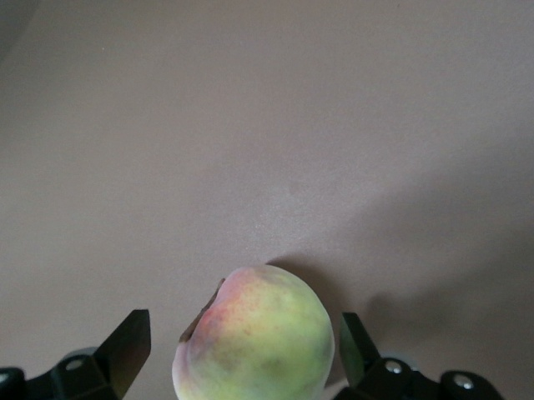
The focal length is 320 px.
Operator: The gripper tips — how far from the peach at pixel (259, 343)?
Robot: The fingertips are 31 millimeters from the peach at pixel (259, 343).
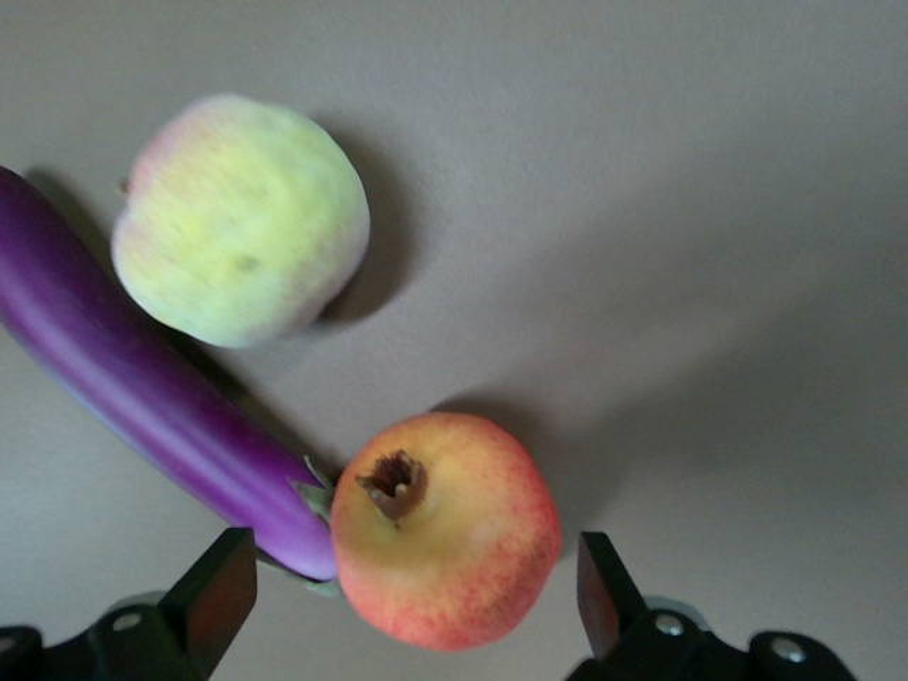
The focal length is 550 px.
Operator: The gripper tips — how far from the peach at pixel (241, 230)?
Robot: The fingertips are 105 millimeters from the peach at pixel (241, 230).
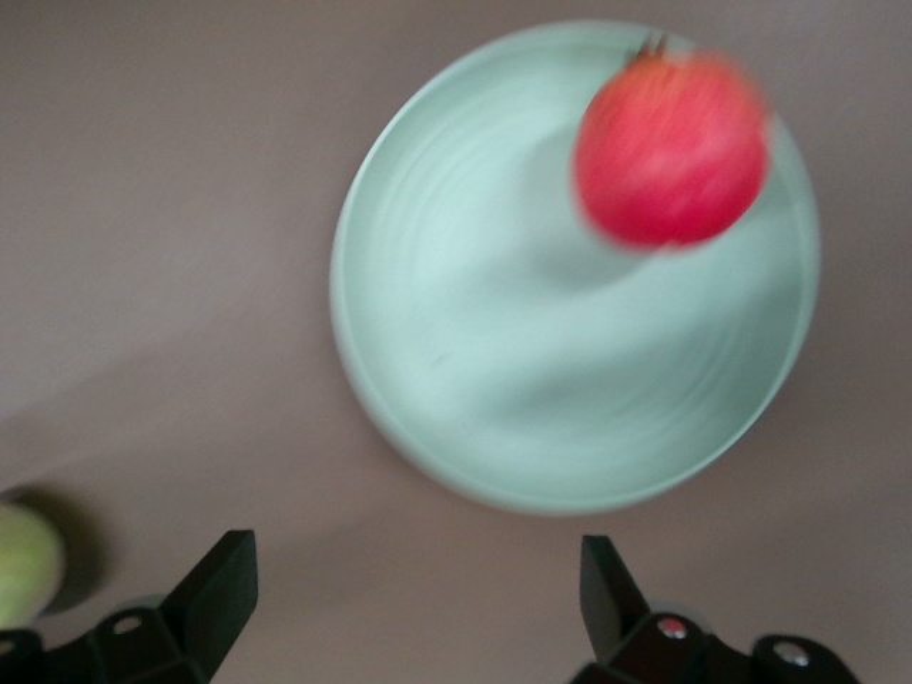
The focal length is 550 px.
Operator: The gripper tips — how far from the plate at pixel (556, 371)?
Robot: The fingertips are 150 millimeters from the plate at pixel (556, 371).
